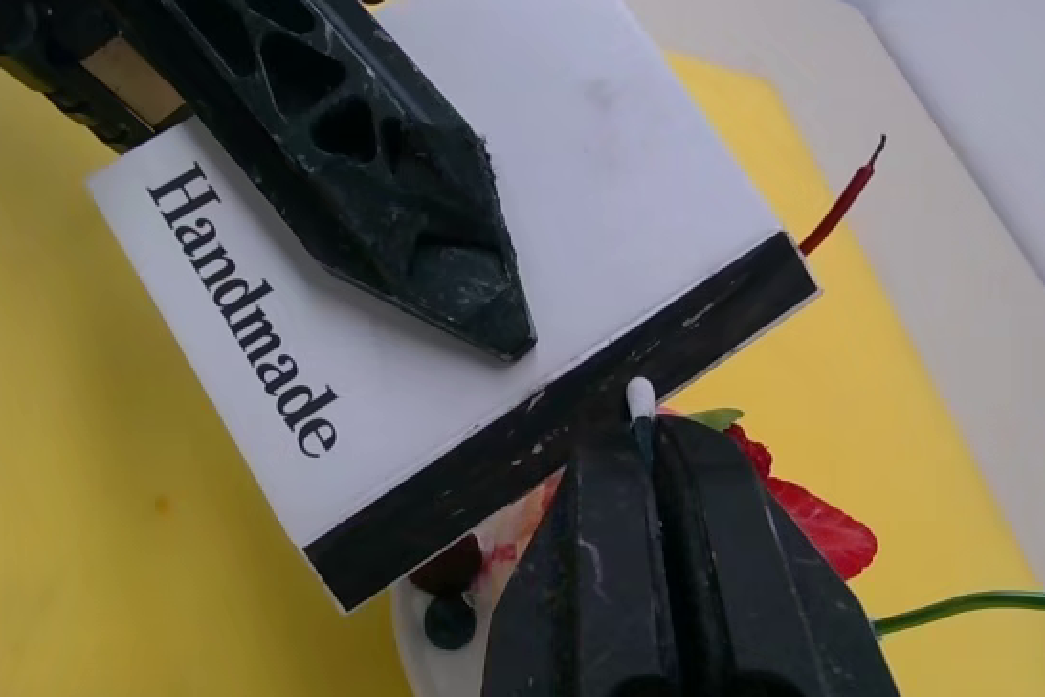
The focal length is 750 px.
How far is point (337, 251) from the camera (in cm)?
10.8
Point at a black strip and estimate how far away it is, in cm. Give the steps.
Location: (412, 521)
Opposite edges: (324, 581), (802, 262)
Apparent size = √((802 - 324)² + (581 - 262)²) = 575 px
Actual size ≈ 8.6 cm
Distance from the camera = focal length · actual size / apparent size = 750 · 8.6 / 575 = 11.2 cm
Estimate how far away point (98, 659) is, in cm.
16.4
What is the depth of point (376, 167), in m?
0.106
